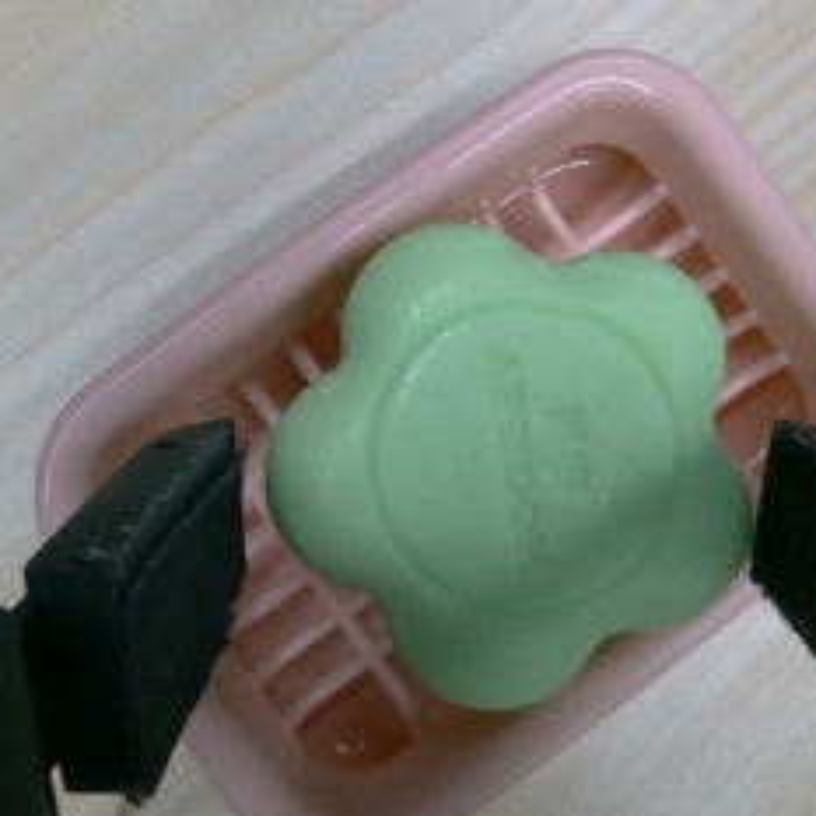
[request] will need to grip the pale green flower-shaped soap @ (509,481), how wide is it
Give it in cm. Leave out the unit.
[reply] 6.2
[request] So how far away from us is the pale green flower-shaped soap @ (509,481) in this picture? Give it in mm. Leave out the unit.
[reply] 96
